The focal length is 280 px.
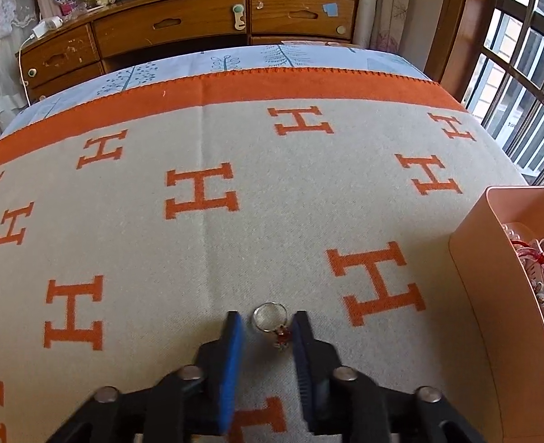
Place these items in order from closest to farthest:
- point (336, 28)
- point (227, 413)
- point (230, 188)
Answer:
1. point (227, 413)
2. point (230, 188)
3. point (336, 28)

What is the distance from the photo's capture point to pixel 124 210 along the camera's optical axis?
16.5 centimetres

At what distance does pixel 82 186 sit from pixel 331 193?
18.5 cm

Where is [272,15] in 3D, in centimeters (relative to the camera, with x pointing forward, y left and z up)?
(68.8, -0.7, 64.1)

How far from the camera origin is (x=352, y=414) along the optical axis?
56mm

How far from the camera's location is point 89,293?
0.426ft

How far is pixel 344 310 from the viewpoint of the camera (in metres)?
0.130

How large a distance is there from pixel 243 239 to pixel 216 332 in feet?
0.174

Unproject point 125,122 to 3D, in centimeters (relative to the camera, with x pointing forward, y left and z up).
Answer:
(23.0, 13.9, 9.8)

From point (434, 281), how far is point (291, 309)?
0.285 ft

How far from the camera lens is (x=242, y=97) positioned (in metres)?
0.249

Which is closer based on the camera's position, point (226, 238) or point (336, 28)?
point (226, 238)

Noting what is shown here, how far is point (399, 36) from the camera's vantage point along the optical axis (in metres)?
0.698

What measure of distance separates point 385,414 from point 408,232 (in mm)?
127

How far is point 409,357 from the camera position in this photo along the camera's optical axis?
0.115m

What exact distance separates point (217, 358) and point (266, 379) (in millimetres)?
42

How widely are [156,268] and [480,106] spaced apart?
98.4 centimetres

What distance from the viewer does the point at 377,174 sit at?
19.0cm

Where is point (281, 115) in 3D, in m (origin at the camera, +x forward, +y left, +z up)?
(0.229, -0.009, 0.091)

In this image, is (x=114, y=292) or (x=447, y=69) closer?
(x=114, y=292)

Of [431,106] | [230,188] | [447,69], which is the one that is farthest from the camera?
[447,69]

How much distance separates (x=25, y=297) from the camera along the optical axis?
0.406 feet

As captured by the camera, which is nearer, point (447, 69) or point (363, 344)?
point (363, 344)
